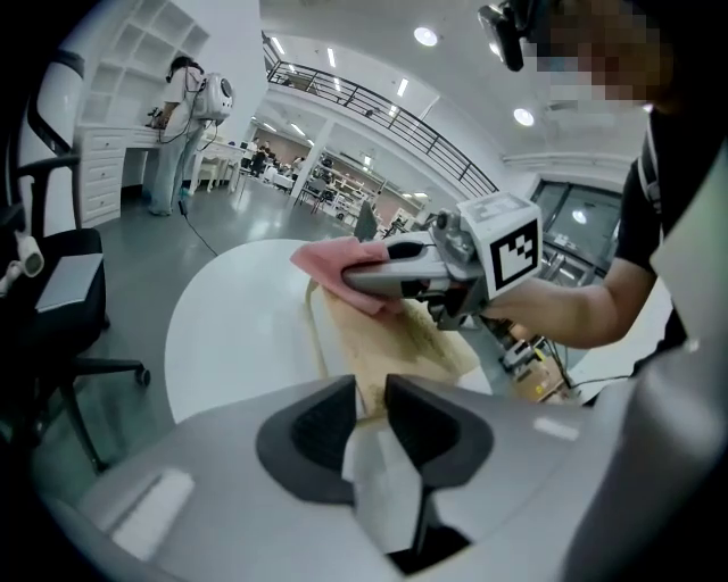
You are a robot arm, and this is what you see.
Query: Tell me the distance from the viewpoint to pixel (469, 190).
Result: 455.0 centimeters
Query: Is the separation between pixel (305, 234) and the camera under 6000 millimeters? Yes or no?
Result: Yes
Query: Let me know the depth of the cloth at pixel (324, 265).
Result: 17.0 centimeters
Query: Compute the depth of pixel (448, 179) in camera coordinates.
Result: 431.5 centimeters
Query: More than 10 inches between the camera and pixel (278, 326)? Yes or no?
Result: No
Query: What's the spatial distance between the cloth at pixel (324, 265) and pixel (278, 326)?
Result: 8.0 centimeters
